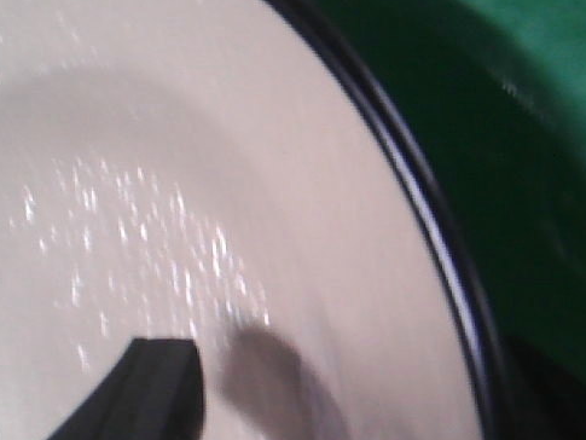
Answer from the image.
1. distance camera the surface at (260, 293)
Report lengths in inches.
Its depth is about 5.1 in.
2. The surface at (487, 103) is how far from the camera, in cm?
Somewhere near 12.5 cm.
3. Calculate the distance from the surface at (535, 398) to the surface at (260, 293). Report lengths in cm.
Estimated: 6.2 cm.
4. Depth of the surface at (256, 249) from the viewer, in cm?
I'd estimate 12.8 cm.
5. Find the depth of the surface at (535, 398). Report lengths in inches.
It's about 3.3 in away.
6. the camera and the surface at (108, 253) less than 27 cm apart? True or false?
true
